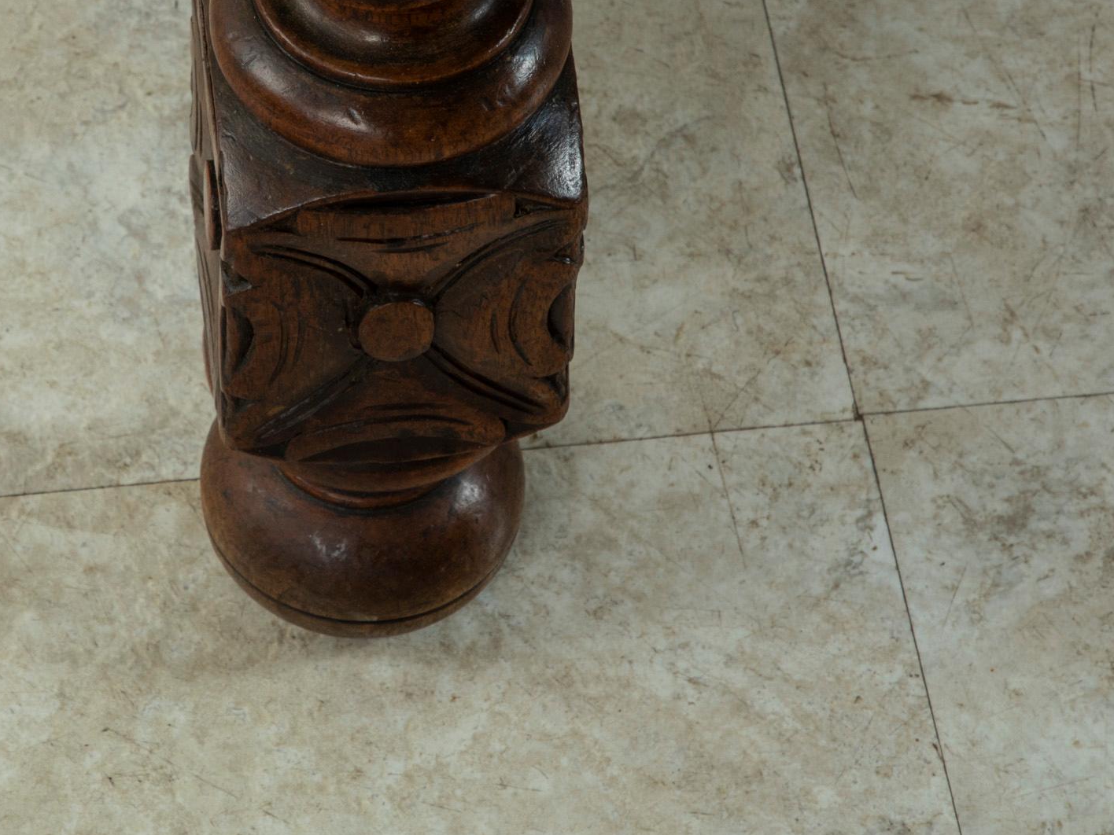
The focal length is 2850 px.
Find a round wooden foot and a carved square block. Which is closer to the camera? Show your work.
Round wooden foot: pixel (359, 544), depth ≈ 68.3 cm
Carved square block: pixel (379, 281), depth ≈ 58.3 cm
Compare the depths: 58.3 < 68.3
Closer to the camera: carved square block
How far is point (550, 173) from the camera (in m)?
0.567
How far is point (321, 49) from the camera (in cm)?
55.7
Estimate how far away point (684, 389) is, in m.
0.760
